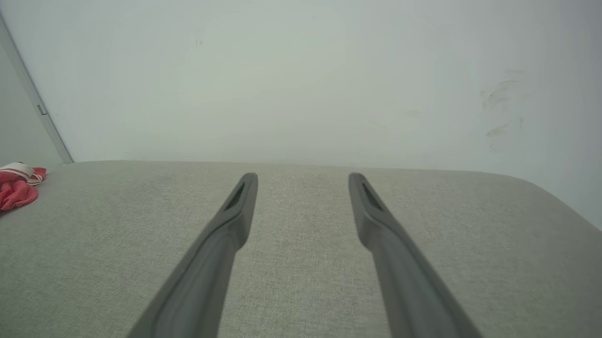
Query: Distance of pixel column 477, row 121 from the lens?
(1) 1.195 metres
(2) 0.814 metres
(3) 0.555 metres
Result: 3
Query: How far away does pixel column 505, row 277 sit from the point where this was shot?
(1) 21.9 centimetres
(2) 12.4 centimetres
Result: 1
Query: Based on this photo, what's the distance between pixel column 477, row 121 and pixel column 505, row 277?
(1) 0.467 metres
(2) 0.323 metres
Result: 1
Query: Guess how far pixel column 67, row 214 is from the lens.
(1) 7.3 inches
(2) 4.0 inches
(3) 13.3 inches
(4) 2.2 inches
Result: 3
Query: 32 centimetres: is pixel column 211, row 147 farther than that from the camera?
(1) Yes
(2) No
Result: 1
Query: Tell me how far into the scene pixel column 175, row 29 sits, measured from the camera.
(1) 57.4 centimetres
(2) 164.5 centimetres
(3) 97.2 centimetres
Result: 1
